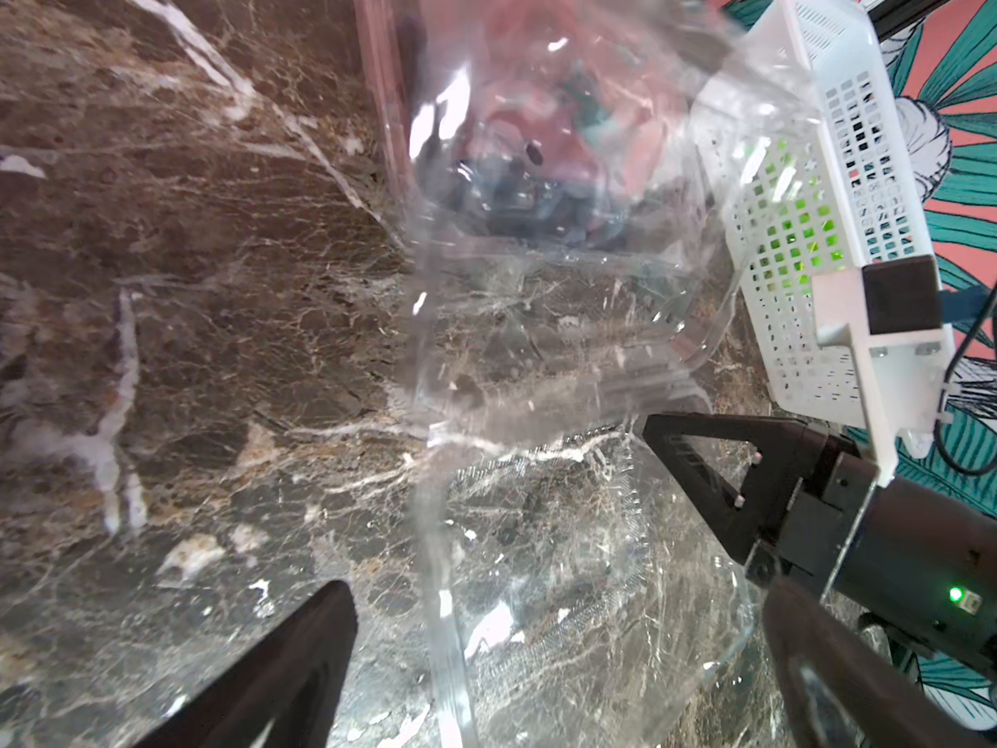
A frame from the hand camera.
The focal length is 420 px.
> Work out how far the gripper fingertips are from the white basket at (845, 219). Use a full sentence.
The Euclidean distance from the gripper fingertips to the white basket is 30.1 cm.
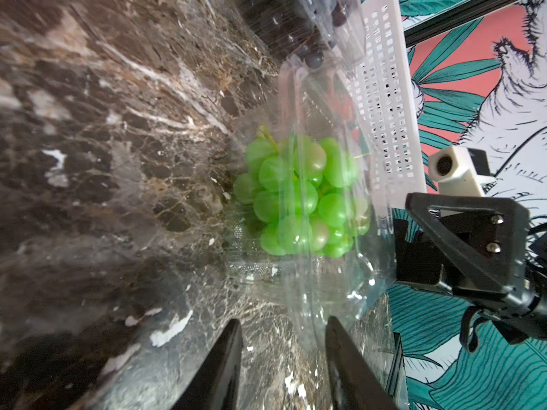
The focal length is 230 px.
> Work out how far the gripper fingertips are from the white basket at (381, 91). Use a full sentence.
The Euclidean distance from the gripper fingertips to the white basket is 35.0 cm.
